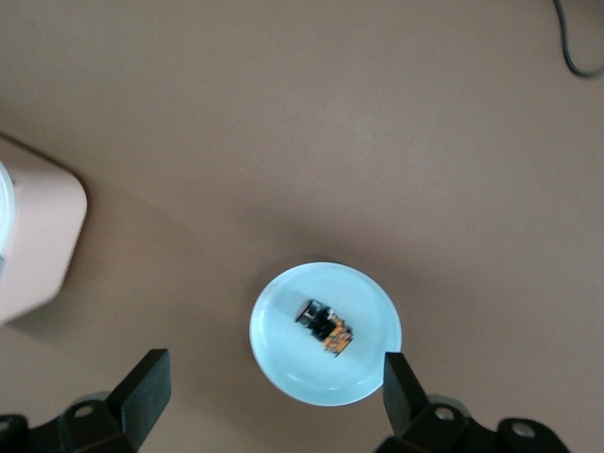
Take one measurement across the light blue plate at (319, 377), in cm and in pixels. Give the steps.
Physical span: about 18.3 cm
Opposite edges: (289, 395), (358, 271)
Span in the image = sqrt((358 - 289)^2 + (395 - 271)^2) = 142 px
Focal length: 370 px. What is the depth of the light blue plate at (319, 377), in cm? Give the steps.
Distance from the camera = focal length * physical span / span in the image = 370 * 18.3 / 142 = 47.7 cm
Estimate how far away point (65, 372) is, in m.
0.529
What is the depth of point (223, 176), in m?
0.459
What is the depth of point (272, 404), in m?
0.486
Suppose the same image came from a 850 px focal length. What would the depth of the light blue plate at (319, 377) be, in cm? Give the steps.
Distance from the camera = focal length * physical span / span in the image = 850 * 18.3 / 142 = 109.5 cm
